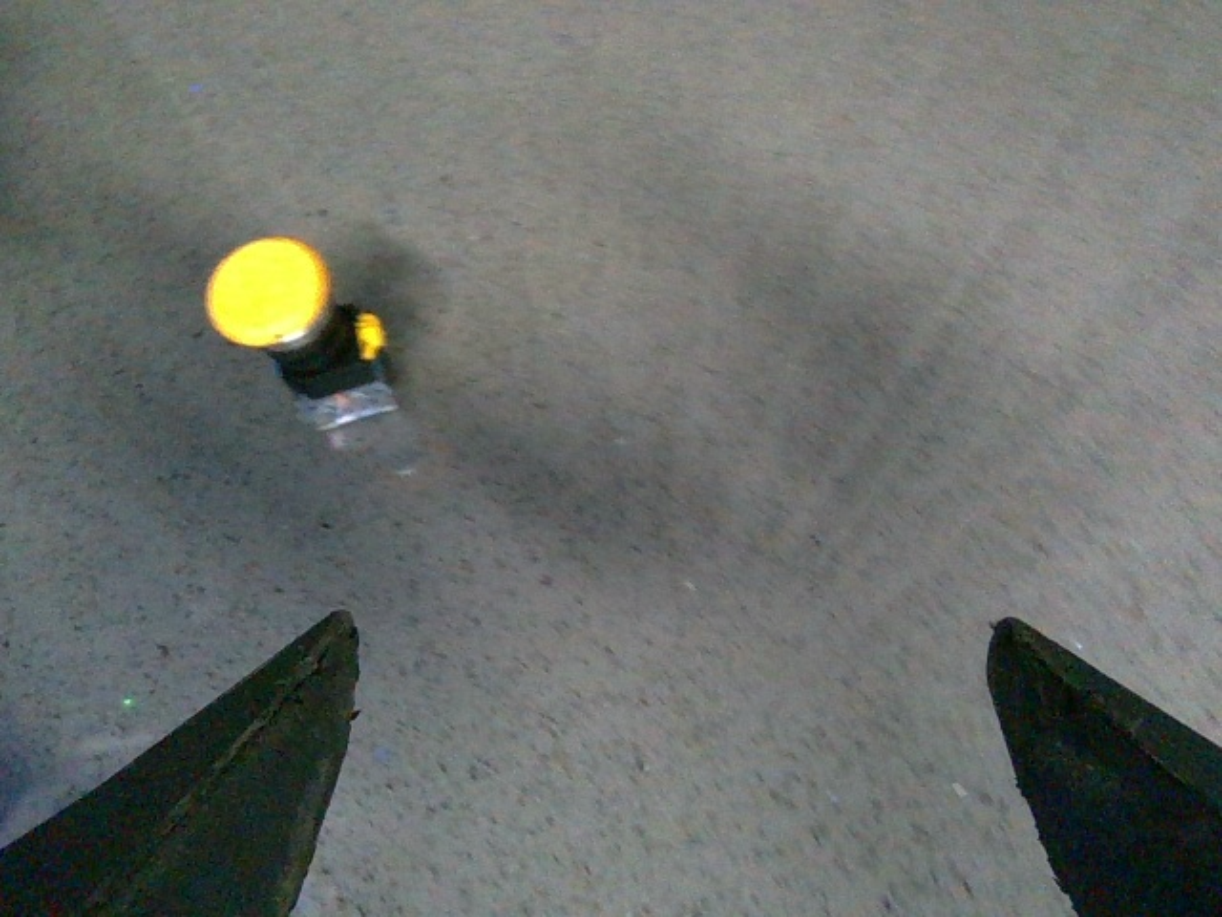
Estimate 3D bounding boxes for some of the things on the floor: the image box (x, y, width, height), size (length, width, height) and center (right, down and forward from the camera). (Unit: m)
clear bottle with yellow cap: [206, 237, 212, 237]; [0.056, 0.040, 0.070]; [-0.098, -0.035, 0.268] m

